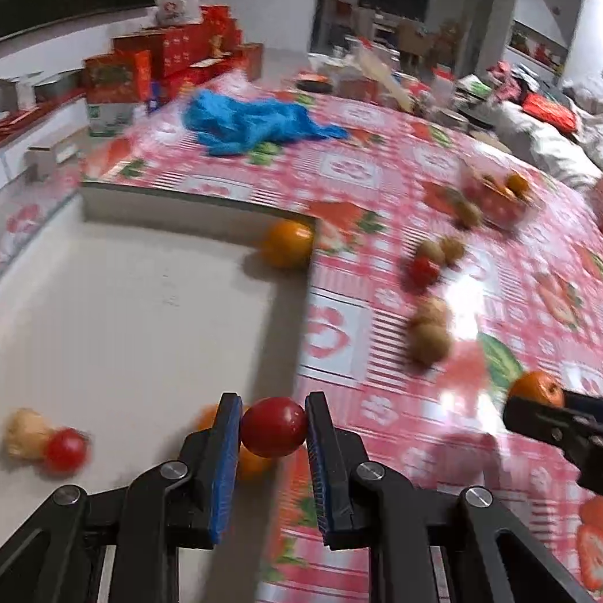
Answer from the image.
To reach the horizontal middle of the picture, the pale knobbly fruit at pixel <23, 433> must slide right.
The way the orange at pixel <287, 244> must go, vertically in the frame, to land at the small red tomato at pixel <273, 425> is down.
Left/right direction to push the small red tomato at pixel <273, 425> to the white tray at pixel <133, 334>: left.
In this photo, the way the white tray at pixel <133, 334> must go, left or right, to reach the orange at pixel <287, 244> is right.
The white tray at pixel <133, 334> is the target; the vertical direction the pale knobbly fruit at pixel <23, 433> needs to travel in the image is up.
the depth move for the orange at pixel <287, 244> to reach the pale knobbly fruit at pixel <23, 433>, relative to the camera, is closer
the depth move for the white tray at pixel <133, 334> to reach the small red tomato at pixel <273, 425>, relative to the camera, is closer
